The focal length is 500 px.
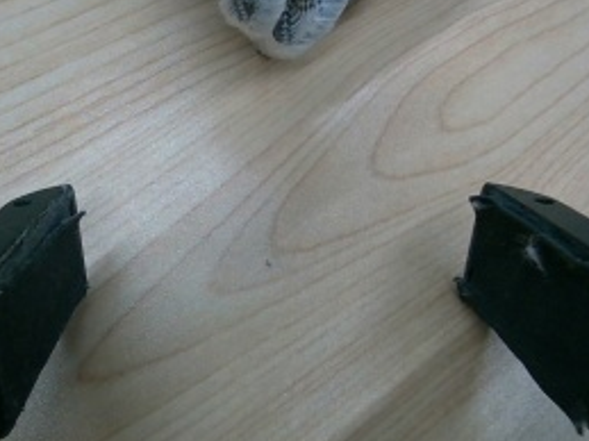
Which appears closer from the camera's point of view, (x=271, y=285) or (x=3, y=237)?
(x=3, y=237)

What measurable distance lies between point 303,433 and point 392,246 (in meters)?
0.044

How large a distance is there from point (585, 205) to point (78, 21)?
0.135 metres

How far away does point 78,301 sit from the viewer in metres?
0.093

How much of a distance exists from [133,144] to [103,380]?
2.11 inches

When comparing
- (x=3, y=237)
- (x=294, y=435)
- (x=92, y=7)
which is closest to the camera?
(x=3, y=237)

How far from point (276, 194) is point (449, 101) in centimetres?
5.2

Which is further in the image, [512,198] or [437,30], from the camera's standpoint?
[437,30]

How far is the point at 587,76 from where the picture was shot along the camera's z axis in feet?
0.455

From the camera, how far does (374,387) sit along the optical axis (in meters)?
0.100

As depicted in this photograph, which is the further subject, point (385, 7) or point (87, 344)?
point (385, 7)

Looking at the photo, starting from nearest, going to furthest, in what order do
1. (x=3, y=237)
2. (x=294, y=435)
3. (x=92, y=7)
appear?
1. (x=3, y=237)
2. (x=294, y=435)
3. (x=92, y=7)

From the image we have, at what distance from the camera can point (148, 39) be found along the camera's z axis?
0.416 ft

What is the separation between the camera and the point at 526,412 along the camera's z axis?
10.2 centimetres

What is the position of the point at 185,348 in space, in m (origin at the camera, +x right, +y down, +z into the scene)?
(-0.022, 0.026, 0.097)

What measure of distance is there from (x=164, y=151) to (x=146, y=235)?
2.1cm

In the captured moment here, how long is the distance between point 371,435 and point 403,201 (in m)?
0.051

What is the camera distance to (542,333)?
80 millimetres

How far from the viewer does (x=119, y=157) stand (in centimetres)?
11.2

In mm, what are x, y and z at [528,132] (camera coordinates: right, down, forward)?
(57, -22, 129)

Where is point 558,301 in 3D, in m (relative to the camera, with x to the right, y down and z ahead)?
(0.039, 0.012, 0.077)

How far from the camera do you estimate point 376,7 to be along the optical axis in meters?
0.140

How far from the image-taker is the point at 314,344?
101 mm
